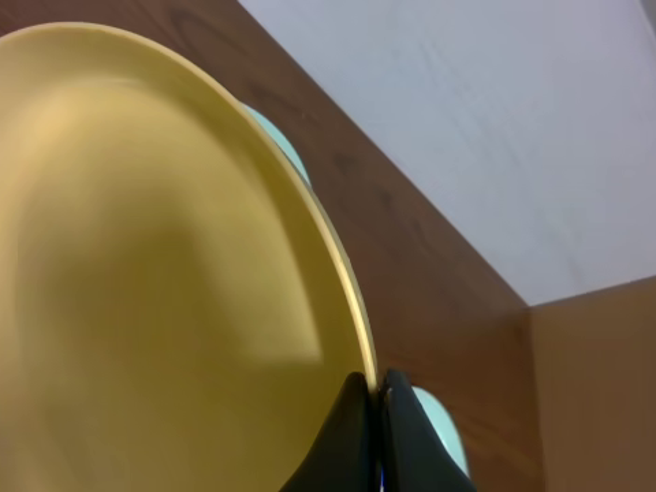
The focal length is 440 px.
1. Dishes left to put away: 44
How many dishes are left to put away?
There are 44 dishes left to put away.
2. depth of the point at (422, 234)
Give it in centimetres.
70.1 cm
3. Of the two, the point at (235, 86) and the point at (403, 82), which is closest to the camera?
the point at (235, 86)
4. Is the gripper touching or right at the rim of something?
Yes, the gripper is at the rim of a round dish.
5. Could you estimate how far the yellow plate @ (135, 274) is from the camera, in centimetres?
13.1 cm
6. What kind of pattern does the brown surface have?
Dark wood grain
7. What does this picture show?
A dark gripper is at the edge of a large yellowish dish, with pale blue-green rounded objects partly hidden behind it on a brown wooden surface.
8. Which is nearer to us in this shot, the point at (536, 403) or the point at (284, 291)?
the point at (284, 291)
